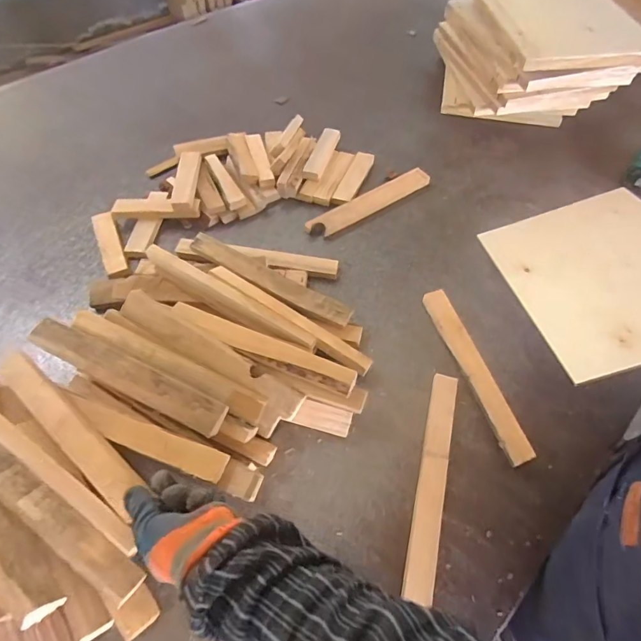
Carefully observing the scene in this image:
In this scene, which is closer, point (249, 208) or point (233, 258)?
point (233, 258)

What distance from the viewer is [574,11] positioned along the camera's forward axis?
87.5 centimetres

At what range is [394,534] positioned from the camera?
0.586 m

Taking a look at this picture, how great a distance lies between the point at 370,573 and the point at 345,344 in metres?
0.296

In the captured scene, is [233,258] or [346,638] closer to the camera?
[346,638]

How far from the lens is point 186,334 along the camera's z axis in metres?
0.645

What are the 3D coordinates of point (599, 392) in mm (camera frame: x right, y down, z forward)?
(432, 109, 656)

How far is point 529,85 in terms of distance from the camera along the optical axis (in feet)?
2.601

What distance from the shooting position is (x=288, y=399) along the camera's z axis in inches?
24.12

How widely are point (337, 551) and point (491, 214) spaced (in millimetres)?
652

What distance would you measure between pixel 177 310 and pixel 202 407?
160mm

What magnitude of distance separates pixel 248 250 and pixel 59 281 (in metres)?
0.326

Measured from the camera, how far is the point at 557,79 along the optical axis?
0.792 meters

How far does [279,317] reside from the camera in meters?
0.665

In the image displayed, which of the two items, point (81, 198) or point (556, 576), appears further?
point (81, 198)

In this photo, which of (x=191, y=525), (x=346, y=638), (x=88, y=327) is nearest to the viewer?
(x=346, y=638)

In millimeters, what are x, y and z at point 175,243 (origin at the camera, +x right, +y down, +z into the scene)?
(-266, -148, 844)

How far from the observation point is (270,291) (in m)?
0.711

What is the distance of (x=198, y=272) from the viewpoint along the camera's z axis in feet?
2.210

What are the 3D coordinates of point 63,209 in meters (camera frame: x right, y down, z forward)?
(-0.492, -0.220, 0.894)

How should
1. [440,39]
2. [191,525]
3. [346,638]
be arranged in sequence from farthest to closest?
[440,39] → [191,525] → [346,638]

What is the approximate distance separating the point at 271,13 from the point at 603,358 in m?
1.397

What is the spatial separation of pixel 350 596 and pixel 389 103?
100.3cm
